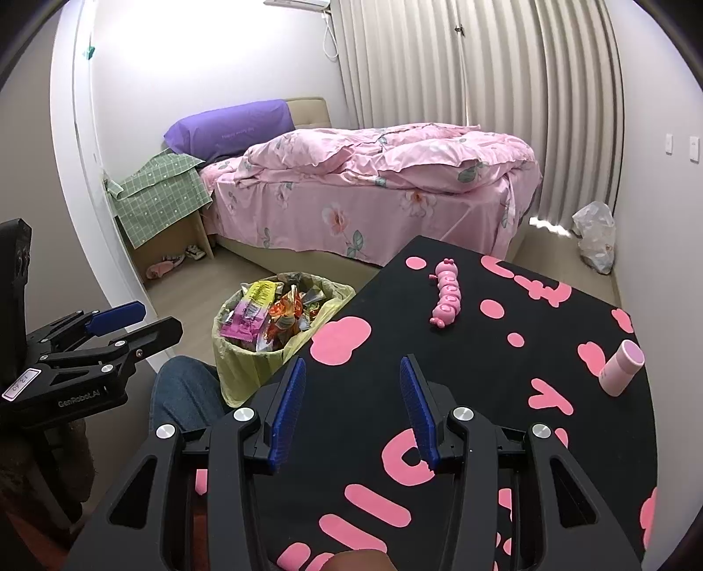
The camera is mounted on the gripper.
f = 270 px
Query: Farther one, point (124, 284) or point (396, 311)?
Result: Point (124, 284).
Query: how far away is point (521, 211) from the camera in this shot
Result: ~92.9 centimeters.
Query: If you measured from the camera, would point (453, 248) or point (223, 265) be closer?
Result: Point (453, 248).
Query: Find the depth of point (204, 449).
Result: ~6.4 centimeters.
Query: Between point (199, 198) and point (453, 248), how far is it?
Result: ~159.7 centimeters.
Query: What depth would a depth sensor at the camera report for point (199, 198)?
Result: ~146.9 centimeters.
